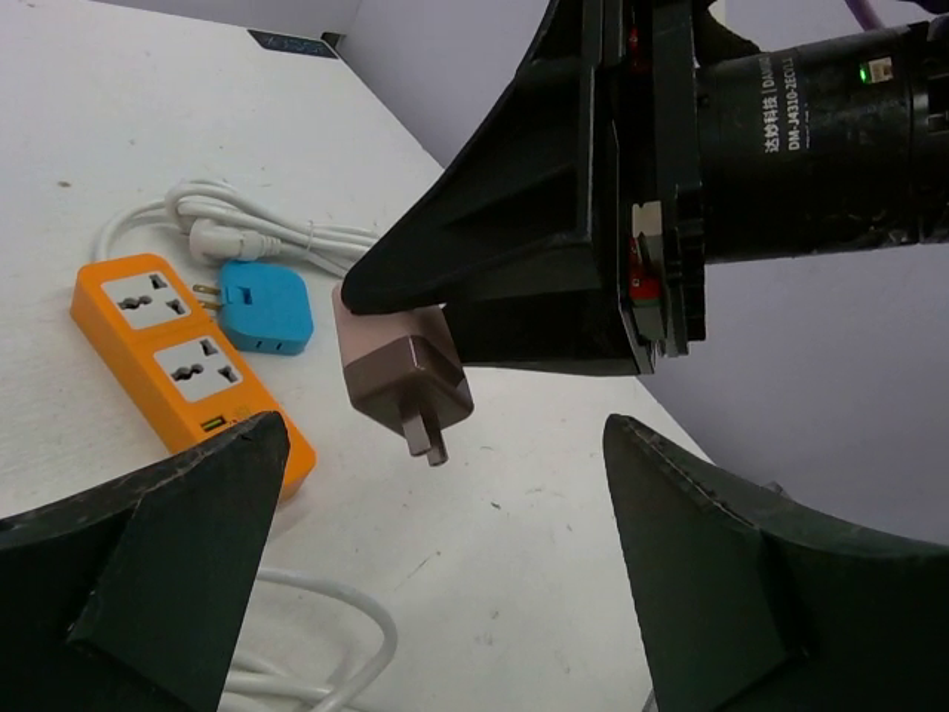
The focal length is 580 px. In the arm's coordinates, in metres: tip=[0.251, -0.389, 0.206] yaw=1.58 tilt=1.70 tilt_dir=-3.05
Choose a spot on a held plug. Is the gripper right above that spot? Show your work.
Held plug: pixel (404, 373)
Spot straight below the gripper: (228, 662)
Error right in the picture ≈ -0.011 m (measured in the arm's xy plane; from this camera angle, the point appears right of the landing spot)
Error up in the picture ≈ 0.018 m
Picture right, in the arm's axes = (cos(yaw), sin(yaw)) = (cos(1.58), sin(1.58)) = (-0.009, 1.000)
Picture up, in the arm's axes = (-sin(yaw), cos(yaw)) = (-1.000, -0.009)
Move = error right · picture right + error up · picture up = -0.011 · (-0.009, 1.000) + 0.018 · (-1.000, -0.009) = (-0.018, -0.011) m
Target = tip + move = (0.251, -0.389) + (-0.018, -0.011) = (0.233, -0.400) m
Distance to move = √((-0.018)² + (-0.011)²) = 0.021 m
Lined up (within 0.02 m)? 0.021 ≥ 0.02, so no
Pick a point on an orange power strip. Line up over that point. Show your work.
Orange power strip: pixel (175, 361)
Spot straight below the gripper: (228, 662)
Error right in the picture ≈ -0.076 m
Error up in the picture ≈ 0.122 m
Picture right, in the arm's axes = (cos(yaw), sin(yaw)) = (cos(1.58), sin(1.58)) = (-0.009, 1.000)
Picture up, in the arm's axes = (-sin(yaw), cos(yaw)) = (-1.000, -0.009)
Move = error right · picture right + error up · picture up = -0.076 · (-0.009, 1.000) + 0.122 · (-1.000, -0.009) = (-0.121, -0.077) m
Target = tip + move = (0.251, -0.389) + (-0.121, -0.077) = (0.130, -0.466) m
Distance to move = √((-0.121)² + (-0.077)²) = 0.143 m
Lined up already (within 0.02 m)? 0.143 ≥ 0.02, so no
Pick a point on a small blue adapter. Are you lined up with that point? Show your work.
Small blue adapter: pixel (269, 307)
Spot straight below the gripper: (228, 662)
Error right in the picture ≈ -0.043 m (measured in the arm's xy plane; from this camera angle, the point appears right of the landing spot)
Error up in the picture ≈ 0.201 m
Picture right, in the arm's axes = (cos(yaw), sin(yaw)) = (cos(1.58), sin(1.58)) = (-0.009, 1.000)
Picture up, in the arm's axes = (-sin(yaw), cos(yaw)) = (-1.000, -0.009)
Move = error right · picture right + error up · picture up = -0.043 · (-0.009, 1.000) + 0.201 · (-1.000, -0.009) = (-0.201, -0.045) m
Target = tip + move = (0.251, -0.389) + (-0.201, -0.045) = (0.050, -0.434) m
Distance to move = √((-0.201)² + (-0.045)²) = 0.206 m
Lined up (within 0.02 m)? 0.206 ≥ 0.02, so no
